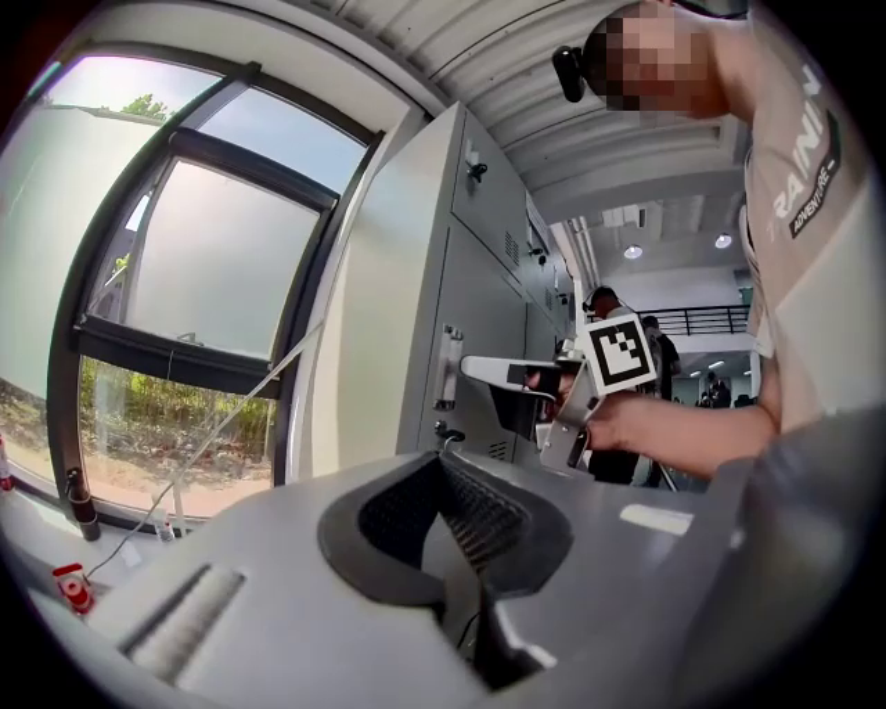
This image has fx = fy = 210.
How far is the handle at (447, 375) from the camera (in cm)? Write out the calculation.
Actual size ≈ 11.0 cm
Endpoints: (443, 411), (453, 327)
Size in the image = √((453 − 443)² + (411 − 327)²) = 85 px
Depth = focal length × actual size ÷ size in the image = 210 × 11.0 ÷ 85 = 27.2 cm
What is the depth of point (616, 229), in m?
4.03
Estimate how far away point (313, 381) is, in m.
0.46
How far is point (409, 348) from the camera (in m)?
0.22
